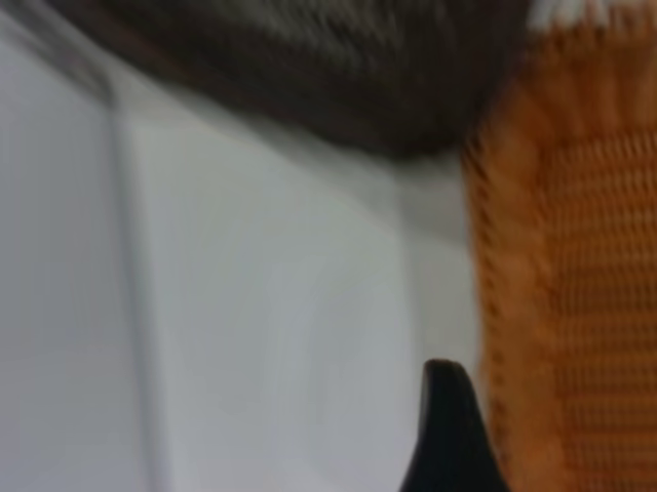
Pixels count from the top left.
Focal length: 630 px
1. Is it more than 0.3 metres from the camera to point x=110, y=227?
yes
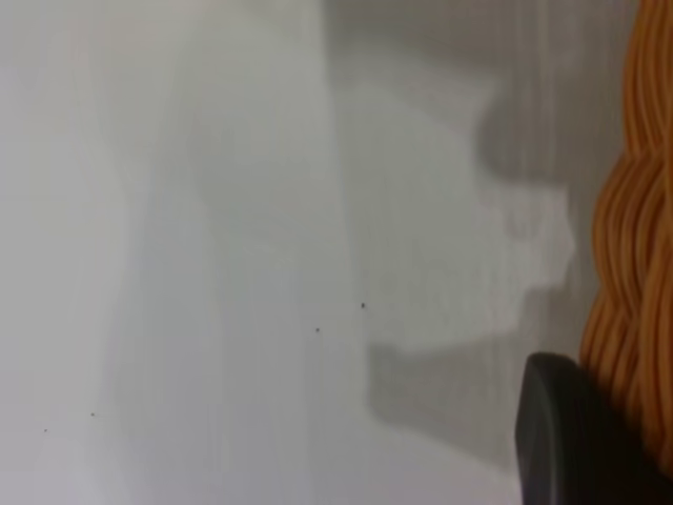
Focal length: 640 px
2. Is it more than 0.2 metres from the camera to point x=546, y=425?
no
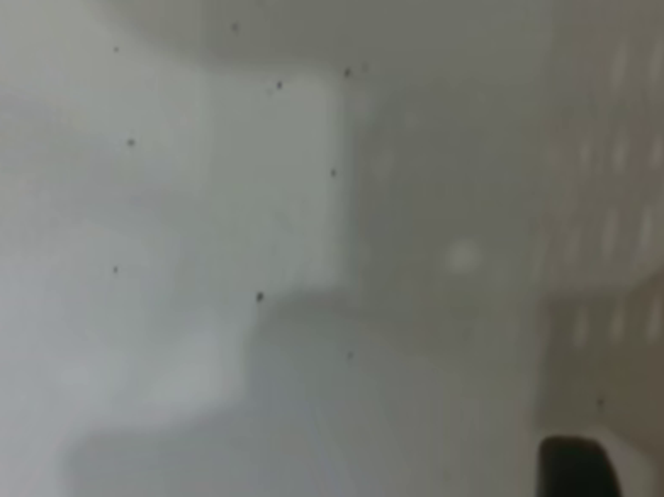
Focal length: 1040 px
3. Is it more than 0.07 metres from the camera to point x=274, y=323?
yes
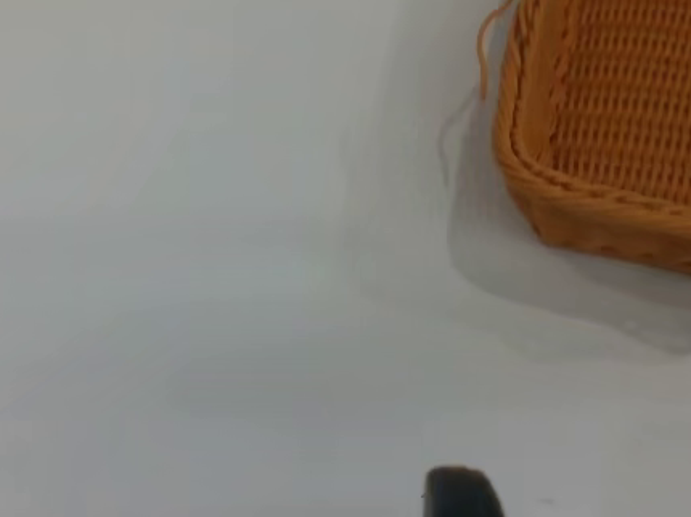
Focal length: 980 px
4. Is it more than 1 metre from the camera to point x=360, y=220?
no
